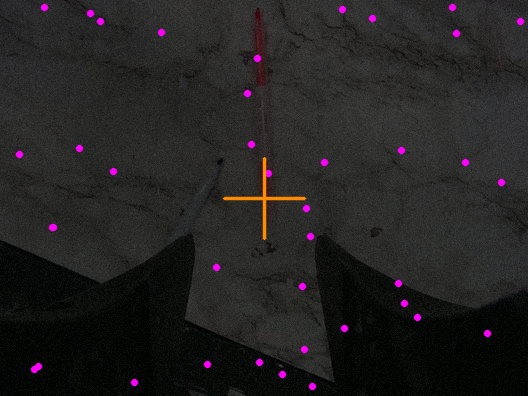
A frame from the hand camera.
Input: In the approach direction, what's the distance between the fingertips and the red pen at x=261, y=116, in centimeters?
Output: ~10.0 cm
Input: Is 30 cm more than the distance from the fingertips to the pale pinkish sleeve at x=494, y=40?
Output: Yes
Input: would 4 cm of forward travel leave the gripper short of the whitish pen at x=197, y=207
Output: Yes
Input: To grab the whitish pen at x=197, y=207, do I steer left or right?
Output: Left
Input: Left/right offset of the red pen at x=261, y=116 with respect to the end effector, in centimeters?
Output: Right: 0.3 cm
